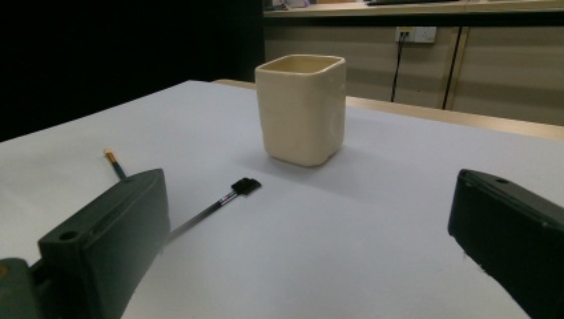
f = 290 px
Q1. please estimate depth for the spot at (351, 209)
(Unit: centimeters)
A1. 26.8 centimeters

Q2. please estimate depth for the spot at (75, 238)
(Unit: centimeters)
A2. 5.4 centimeters

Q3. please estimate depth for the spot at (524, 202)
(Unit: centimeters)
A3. 6.4 centimeters

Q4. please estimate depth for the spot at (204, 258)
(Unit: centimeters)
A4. 23.2 centimeters

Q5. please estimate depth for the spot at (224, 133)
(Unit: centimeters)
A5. 43.5 centimeters

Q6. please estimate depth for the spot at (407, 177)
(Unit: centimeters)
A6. 30.4 centimeters

